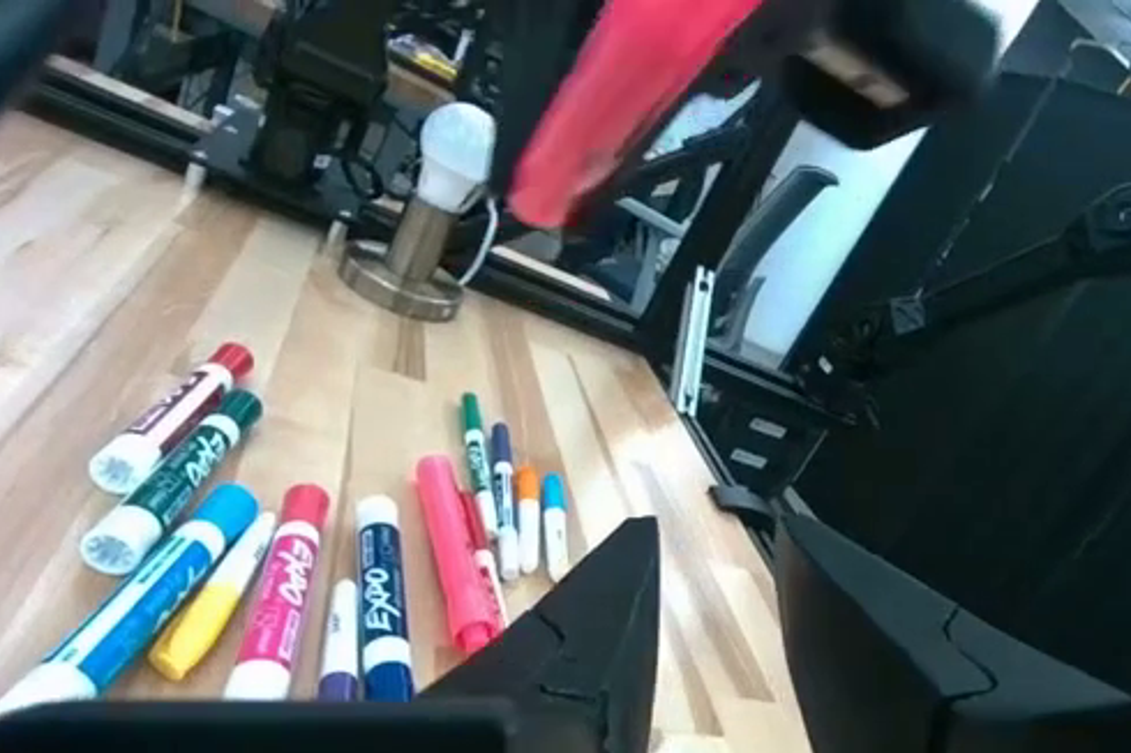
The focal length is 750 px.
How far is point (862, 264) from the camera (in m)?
3.033
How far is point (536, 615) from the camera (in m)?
0.073
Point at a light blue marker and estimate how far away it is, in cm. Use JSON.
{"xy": [109, 638], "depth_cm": 21.3}
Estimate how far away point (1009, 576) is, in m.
2.125
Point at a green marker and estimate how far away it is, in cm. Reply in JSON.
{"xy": [135, 523], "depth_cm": 25.2}
